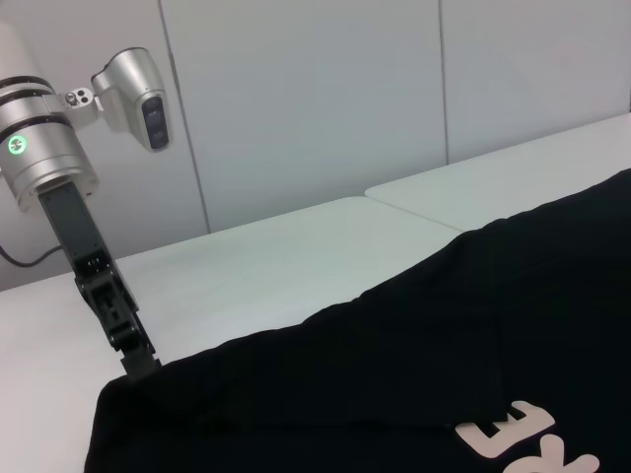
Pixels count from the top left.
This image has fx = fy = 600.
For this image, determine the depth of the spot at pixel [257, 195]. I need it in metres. 0.84 metres
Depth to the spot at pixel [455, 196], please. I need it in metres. 0.79 metres
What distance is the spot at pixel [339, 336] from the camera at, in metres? 0.48 metres
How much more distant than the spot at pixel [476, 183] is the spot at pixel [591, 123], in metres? 0.23 metres
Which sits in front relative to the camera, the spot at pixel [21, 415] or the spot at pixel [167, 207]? The spot at pixel [21, 415]
